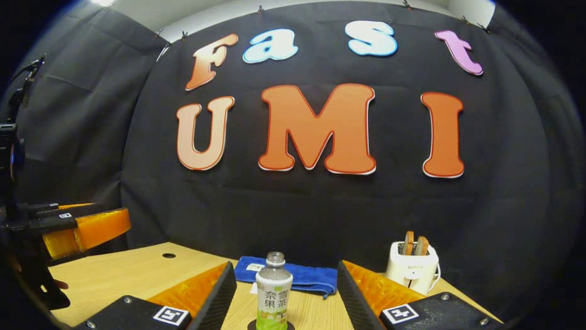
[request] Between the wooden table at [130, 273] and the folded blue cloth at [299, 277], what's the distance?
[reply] 482 millimetres
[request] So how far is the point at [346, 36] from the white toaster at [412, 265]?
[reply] 800 millimetres
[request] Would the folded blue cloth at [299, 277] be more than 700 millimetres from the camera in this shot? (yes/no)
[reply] no
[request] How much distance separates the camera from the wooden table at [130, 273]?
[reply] 343 millimetres
